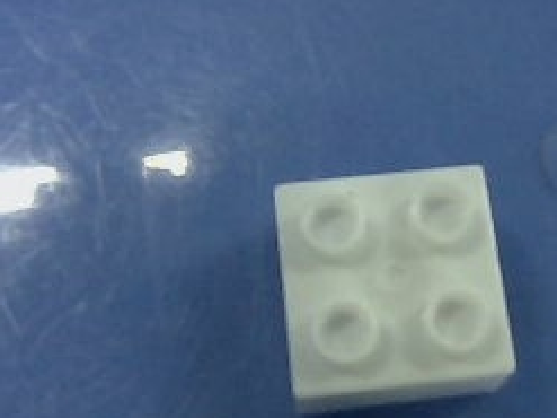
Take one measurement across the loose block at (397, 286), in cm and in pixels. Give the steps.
True size ~ 3.3 cm
Endpoints: (285, 300), (502, 273)
Apparent size = sqrt((502 - 285)**2 + (300 - 273)**2) = 219 px
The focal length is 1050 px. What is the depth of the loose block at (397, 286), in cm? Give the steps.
Distance = focal length * true size / apparent size = 1050 * 3.3 / 219 = 15.8 cm
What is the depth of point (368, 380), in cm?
15.1
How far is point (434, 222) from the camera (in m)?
0.16
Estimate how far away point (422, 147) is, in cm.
18.3
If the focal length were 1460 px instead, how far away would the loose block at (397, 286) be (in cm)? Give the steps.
Distance = focal length * true size / apparent size = 1460 * 3.3 / 219 = 22.0 cm
